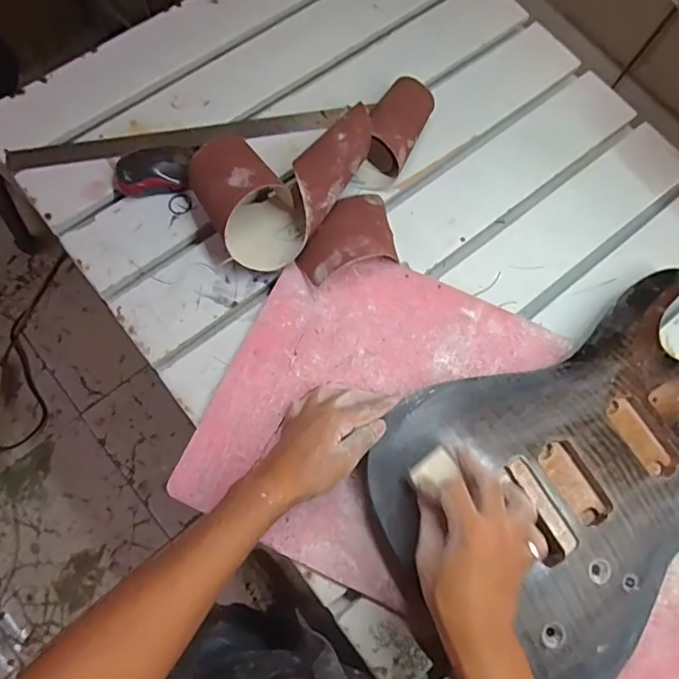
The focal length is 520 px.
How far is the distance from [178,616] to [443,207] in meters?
0.506

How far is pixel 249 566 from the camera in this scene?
1242mm

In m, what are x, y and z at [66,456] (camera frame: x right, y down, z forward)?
(-0.683, 0.292, 1.292)

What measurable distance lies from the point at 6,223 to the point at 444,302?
4.302 ft

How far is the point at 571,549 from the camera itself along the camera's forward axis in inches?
18.99

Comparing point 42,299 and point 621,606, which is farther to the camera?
point 42,299

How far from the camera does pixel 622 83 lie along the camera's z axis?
32.44 inches

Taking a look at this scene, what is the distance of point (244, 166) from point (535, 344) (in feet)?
1.232

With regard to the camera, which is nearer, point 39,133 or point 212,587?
point 212,587

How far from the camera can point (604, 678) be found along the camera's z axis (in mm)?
458

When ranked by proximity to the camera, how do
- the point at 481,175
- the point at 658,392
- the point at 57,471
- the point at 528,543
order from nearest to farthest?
the point at 528,543 → the point at 658,392 → the point at 481,175 → the point at 57,471

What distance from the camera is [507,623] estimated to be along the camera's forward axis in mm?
396

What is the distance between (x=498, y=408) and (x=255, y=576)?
0.927 m

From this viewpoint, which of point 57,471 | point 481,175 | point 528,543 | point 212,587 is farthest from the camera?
point 57,471

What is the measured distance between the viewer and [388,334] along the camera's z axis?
57.4cm

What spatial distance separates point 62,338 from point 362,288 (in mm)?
1098

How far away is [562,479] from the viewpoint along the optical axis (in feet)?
1.694

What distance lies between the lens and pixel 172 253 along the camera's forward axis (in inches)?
23.77

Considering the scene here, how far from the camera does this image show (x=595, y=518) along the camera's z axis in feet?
1.665

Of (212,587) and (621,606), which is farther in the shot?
(621,606)

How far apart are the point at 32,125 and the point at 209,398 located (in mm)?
421

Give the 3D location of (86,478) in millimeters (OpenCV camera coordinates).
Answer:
(-623, 342, 1273)

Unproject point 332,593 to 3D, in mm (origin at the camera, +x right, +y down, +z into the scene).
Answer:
(-7, 252, 512)
